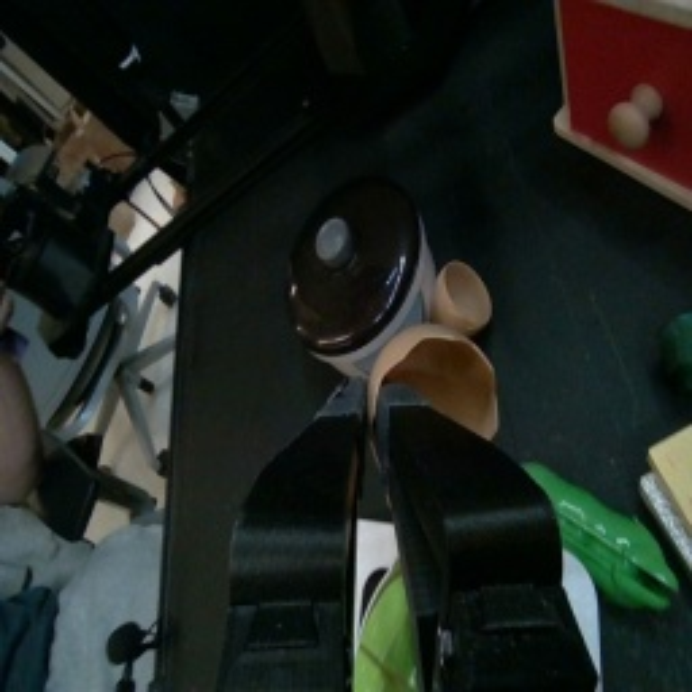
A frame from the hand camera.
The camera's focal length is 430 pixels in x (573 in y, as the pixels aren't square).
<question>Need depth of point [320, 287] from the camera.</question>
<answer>30.8 cm</answer>
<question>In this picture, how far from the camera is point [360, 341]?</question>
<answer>29.0 cm</answer>
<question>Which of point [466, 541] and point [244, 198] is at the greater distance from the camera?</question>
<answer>Point [244, 198]</answer>
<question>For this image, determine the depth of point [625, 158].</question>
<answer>29.4 cm</answer>
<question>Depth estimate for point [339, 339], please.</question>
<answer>29.4 cm</answer>
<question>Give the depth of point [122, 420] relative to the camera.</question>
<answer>160.9 cm</answer>
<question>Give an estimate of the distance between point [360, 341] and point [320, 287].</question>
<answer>4.5 cm</answer>
